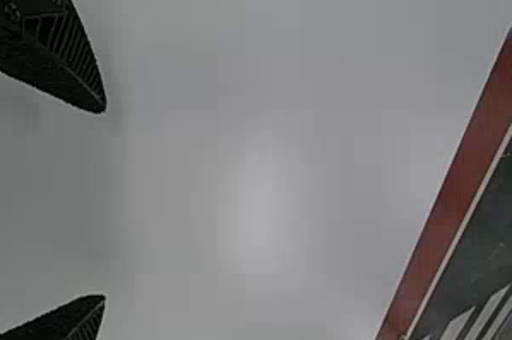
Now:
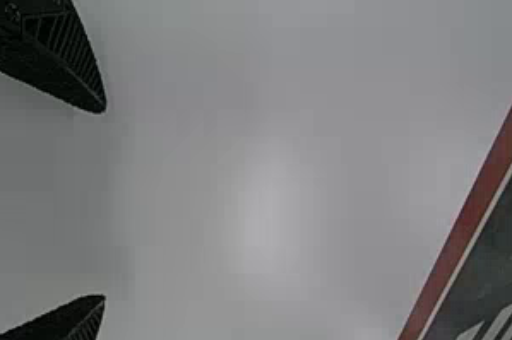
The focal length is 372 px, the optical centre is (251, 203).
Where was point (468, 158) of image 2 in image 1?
[443, 133]
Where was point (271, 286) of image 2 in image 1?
[248, 262]
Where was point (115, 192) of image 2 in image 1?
[79, 163]
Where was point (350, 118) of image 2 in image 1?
[319, 91]
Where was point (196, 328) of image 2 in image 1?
[172, 305]
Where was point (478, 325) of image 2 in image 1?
[469, 311]
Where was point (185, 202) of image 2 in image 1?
[153, 174]
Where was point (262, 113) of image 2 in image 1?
[228, 84]
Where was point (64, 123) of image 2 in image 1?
[21, 91]
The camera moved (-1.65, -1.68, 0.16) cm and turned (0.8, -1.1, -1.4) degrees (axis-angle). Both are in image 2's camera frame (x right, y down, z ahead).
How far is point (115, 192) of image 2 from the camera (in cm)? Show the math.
In image 1: (79, 163)
Lens distortion: small
Without the rotation = (79, 163) rotated by (-0.8, 1.1, 1.4) degrees = (89, 165)
Parallax in y = 165 - 192 = -27 px
Pixels from centre = 165 - 203 = -38 px
Depth = (focal length × move down - pixels from centre × move ahead) / parallax = (372 × (-1.68) - (-38) × 0.16) / (-27) = (-624.96 - (-6.08)) / (-27) = -618.88 / (-27) = 22.9 cm
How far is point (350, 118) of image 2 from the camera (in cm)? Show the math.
In image 1: (319, 91)
Lens distortion: small
Without the rotation = (319, 91) rotated by (-0.8, 1.1, 1.4) degrees = (329, 98)
Parallax in x = 329 - 350 = -21 px
Pixels from centre = 329 - 251 = 78 px
Depth = (focal length × move right - pixels from centre × move ahead) / parallax = (372 × (-1.65) - 78 × 0.16) / (-21) = (-613.8 - 12.48) / (-21) = -626.28 / (-21) = 29.8 cm
